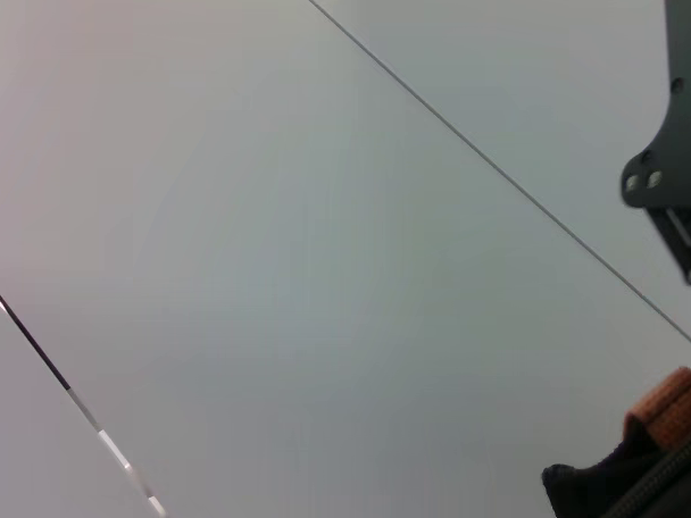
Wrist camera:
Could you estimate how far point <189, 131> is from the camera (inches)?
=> 22.0in
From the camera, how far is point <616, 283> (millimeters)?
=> 524mm
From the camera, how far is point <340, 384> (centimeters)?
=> 48.4cm
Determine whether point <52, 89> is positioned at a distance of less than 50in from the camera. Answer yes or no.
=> Yes
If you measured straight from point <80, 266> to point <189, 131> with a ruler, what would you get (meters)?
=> 0.137m
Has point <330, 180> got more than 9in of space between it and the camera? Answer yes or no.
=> Yes
